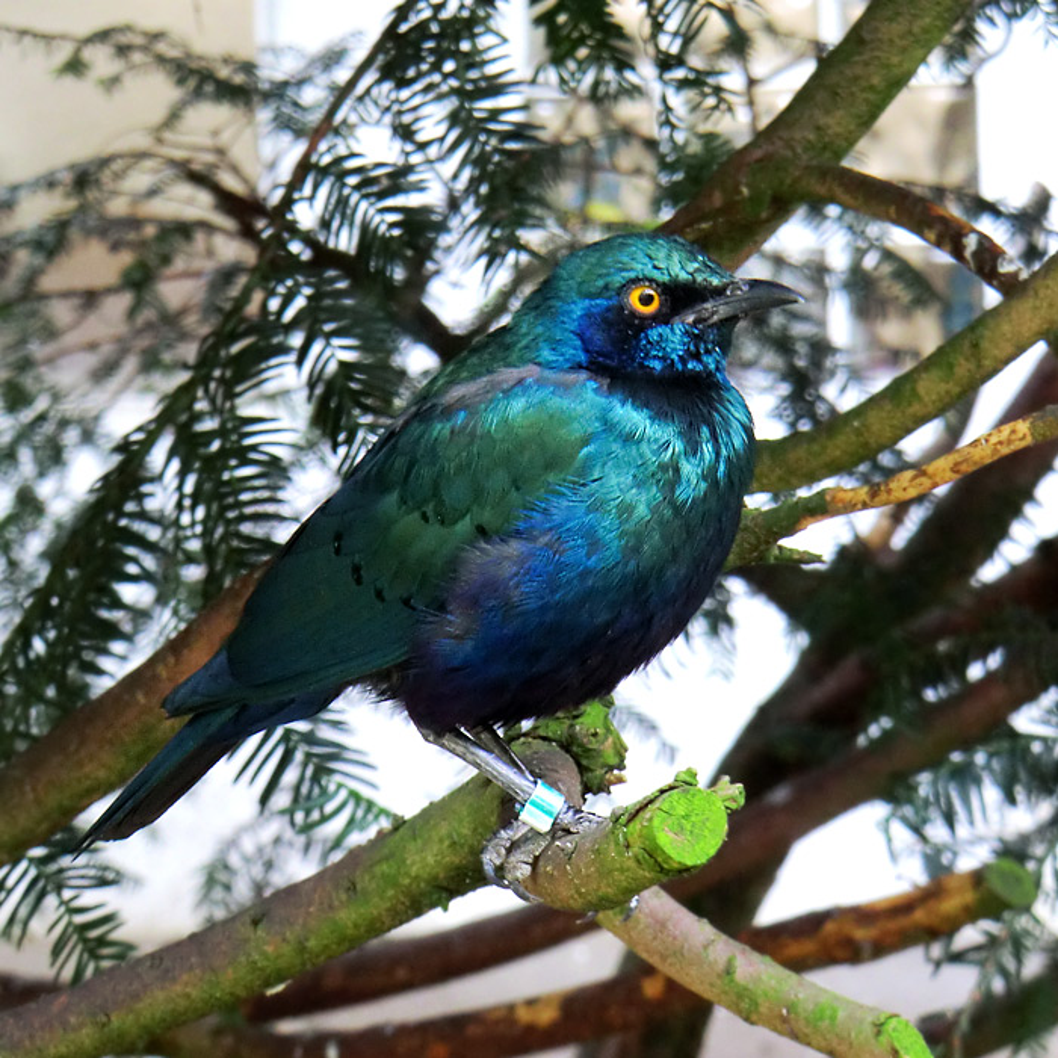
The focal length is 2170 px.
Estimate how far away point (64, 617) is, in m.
0.555
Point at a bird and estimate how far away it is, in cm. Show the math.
Position in the image: (505, 529)
Edge pixels: (82, 844), (783, 287)
Size in the image = sqrt((783 - 82)^2 + (844 - 287)^2) = 895 px
Actual size ≈ 21.0 cm
Depth = focal length * actual size / size in the image = 2170 * 21.0 / 895 = 50.9 cm
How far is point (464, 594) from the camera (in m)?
0.499
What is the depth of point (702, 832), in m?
0.418
